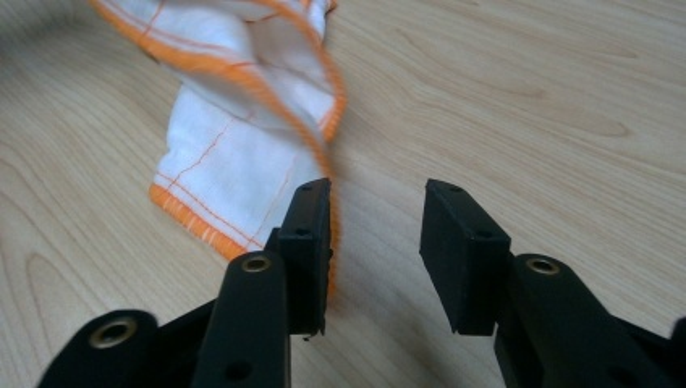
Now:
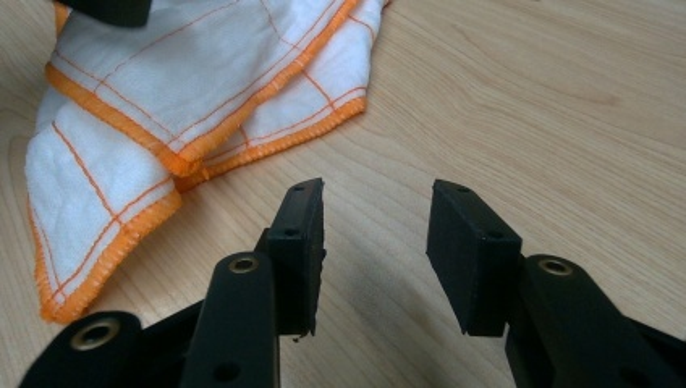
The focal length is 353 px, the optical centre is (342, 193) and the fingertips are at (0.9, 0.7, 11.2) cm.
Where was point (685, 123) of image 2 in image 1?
[601, 112]
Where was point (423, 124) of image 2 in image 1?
[366, 122]
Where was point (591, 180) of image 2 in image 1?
[518, 166]
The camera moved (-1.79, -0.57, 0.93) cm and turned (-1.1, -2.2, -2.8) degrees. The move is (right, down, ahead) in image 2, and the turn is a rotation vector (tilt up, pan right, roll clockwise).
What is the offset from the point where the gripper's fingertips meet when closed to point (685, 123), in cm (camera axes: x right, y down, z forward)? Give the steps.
Match in image 1: (601, 112)
Lens distortion: small
With the camera's turn undone = (601, 112) rotated by (1.1, 2.2, 2.8) degrees = (628, 116)
Parallax in x = 628 - 685 = -57 px
Pixels from centre = 628 - 342 = 286 px
Depth = (focal length · move right - pixels from centre · move ahead) / parallax = (353 · (-1.79) - 286 · 0.93) / (-57) = (-631.87 - 265.98) / (-57) = -897.85 / (-57) = 15.8 cm
Right of the camera ≈ 15.5 cm
Down from the camera ≈ -3.2 cm
Offset = (right, down, depth) - fingertips = (15.5, -3.2, 15.8) - (0.9, 0.7, 11.2) = (14.6, -3.9, 4.6) cm
If I closed now, would that point be between the fingertips? no
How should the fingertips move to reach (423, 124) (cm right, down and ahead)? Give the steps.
Match in image 1: (366, 122)
Lens distortion: small
With the camera's turn undone = (366, 122) rotated by (1.1, 2.2, 2.8) degrees = (383, 116)
Parallax in x = 383 - 423 = -40 px
Pixels from centre = 383 - 342 = 41 px
Depth = (focal length · move right - pixels from centre · move ahead) / parallax = (353 · (-1.79) - 41 · 0.93) / (-40) = (-631.87 - 38.13) / (-40) = -670 / (-40) = 16.8 cm
Right of the camera = (x - centre x) · depth / focal length = (423 - 342) · 16.8 / 353 = 3.9 cm
Down from the camera = (y - centre y) · depth / focal length = (124 - 193) · 16.8 / 353 = -3.3 cm
Offset = (right, down, depth) - fingertips = (3.9, -3.3, 16.8) - (0.9, 0.7, 11.2) = (3.0, -4.0, 5.6) cm
If I closed now, would that point be between the fingertips? no
